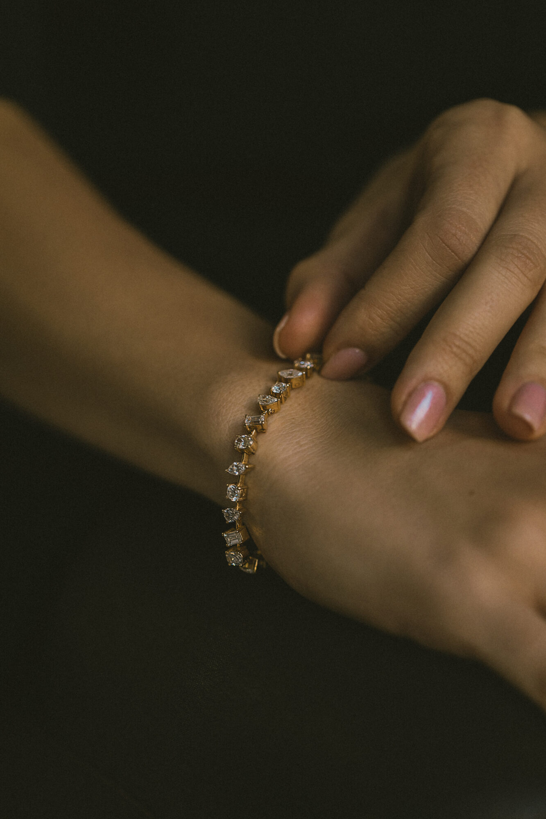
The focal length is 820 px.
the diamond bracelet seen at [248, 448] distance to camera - 7.1 in
